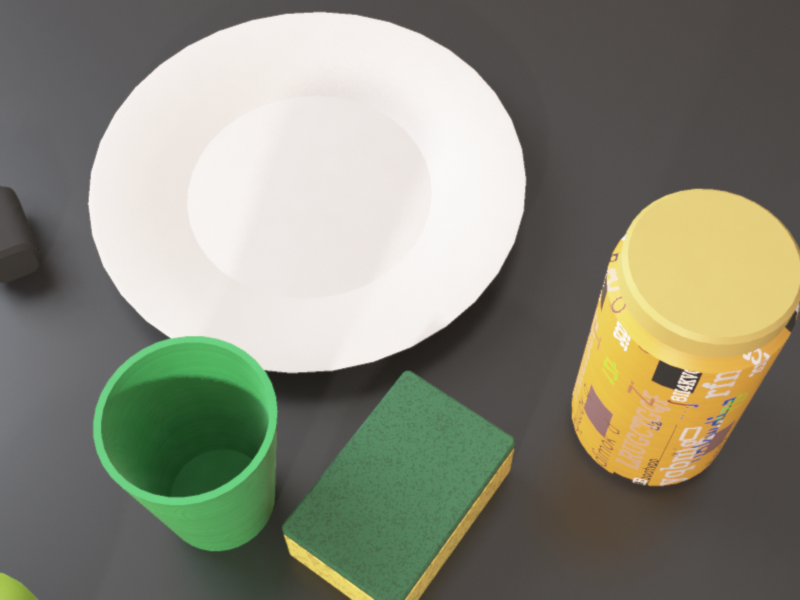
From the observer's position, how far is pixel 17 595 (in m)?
0.48

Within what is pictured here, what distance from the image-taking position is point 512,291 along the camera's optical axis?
59.8cm

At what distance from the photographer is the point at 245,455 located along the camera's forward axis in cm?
55.2

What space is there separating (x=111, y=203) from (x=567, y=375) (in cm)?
25.2

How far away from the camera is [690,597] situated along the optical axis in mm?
520

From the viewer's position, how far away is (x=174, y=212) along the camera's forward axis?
0.62m

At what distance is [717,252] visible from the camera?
0.44 m

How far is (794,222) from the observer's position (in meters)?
0.62

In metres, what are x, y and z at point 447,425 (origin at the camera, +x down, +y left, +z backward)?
(0.057, -0.021, -0.524)

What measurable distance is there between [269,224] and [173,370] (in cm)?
14.3

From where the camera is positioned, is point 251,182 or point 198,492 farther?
point 251,182

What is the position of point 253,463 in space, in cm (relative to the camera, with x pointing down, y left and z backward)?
(6.4, 5.7, -45.4)

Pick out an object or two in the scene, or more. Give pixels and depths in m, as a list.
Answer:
- jar (684, 333): 0.422 m
- cup (193, 438): 0.539 m

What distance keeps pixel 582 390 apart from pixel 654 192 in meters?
0.15

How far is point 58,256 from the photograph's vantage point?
2.009 ft

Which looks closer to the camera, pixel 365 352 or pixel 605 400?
pixel 605 400

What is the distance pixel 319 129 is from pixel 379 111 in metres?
0.04
